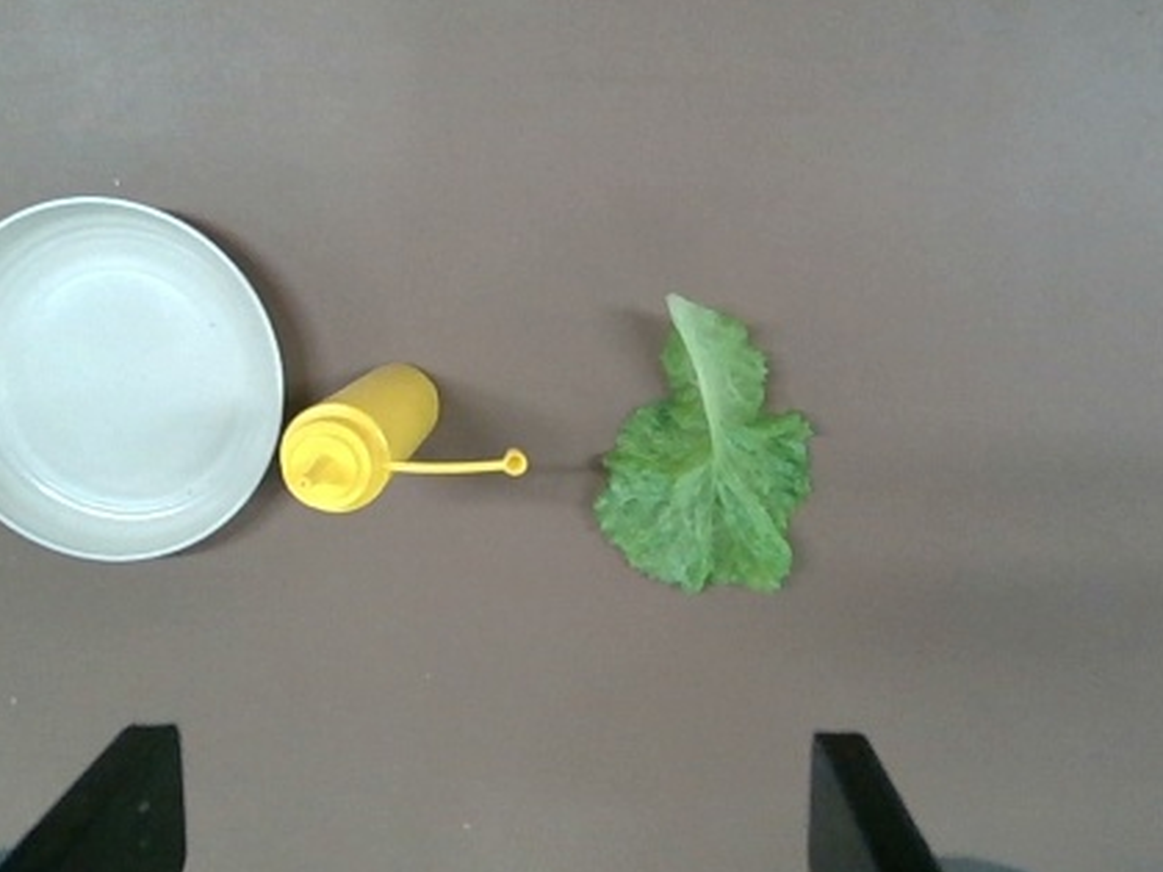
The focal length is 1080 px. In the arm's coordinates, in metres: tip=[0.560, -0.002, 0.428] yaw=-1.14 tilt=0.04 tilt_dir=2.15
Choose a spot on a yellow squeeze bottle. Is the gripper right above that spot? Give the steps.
Yellow squeeze bottle: pixel (358, 438)
Where the gripper would land: (583, 380)
Offset right in the image ≈ -0.089 m
Offset up in the image ≈ -0.003 m
Image right, in the arm's axes = (cos(yaw), sin(yaw)) = (cos(-1.14), sin(-1.14)) = (0.418, -0.909)
Image up, in the arm's axes = (-sin(yaw), cos(yaw)) = (0.909, 0.418)
Move = offset right × image right + offset up × image up = -0.089 × (0.418, -0.909) + (-0.003) × (0.909, 0.418) = (-0.040, 0.080) m
Goal = tip + move = (0.560, -0.002) + (-0.040, 0.080) = (0.520, 0.078) m
Distance to move = √((-0.040)² + 0.080²) = 0.089 m
Lined up (within 0.02 m)? 0.089 ≥ 0.02, so no
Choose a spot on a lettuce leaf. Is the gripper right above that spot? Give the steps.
Lettuce leaf: pixel (710, 471)
Where the gripper would land: (583, 380)
Offset right in the image ≈ 0.067 m
Offset up in the image ≈ -0.047 m
Image right, in the arm's axes = (cos(yaw), sin(yaw)) = (cos(-1.14), sin(-1.14)) = (0.418, -0.909)
Image up, in the arm's axes = (-sin(yaw), cos(yaw)) = (0.909, 0.418)
Move = offset right × image right + offset up × image up = 0.067 × (0.418, -0.909) + (-0.047) × (0.909, 0.418) = (-0.015, -0.081) m
Goal = tip + move = (0.560, -0.002) + (-0.015, -0.081) = (0.545, -0.083) m
Distance to move = √((-0.015)² + (-0.081)²) = 0.082 m
Lined up (within 0.02 m)? 0.082 ≥ 0.02, so no
